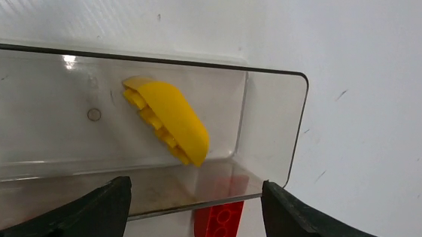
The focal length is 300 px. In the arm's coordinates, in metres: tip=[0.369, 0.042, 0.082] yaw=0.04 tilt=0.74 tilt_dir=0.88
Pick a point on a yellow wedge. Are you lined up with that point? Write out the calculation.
Yellow wedge: at (167, 119)
Going straight down, the gripper lands at: (146, 146)
Error right in the image ≈ 0.002 m
Error up in the image ≈ 0.026 m
Image right, in the arm's axes = (cos(yaw), sin(yaw)) = (cos(0.04), sin(0.04)) = (0.999, 0.040)
Image up, in the arm's axes = (-sin(yaw), cos(yaw)) = (-0.040, 0.999)
Move = error right × image right + error up × image up = 0.002 × (0.999, 0.040) + 0.026 × (-0.040, 0.999) = (0.001, 0.026) m
Target = tip + move = (0.369, 0.042) + (0.001, 0.026) = (0.370, 0.068) m
Length of the move = √(0.001² + 0.026²) = 0.026 m
Lined up (within 0.02 m)? 0.026 ≥ 0.02, so no
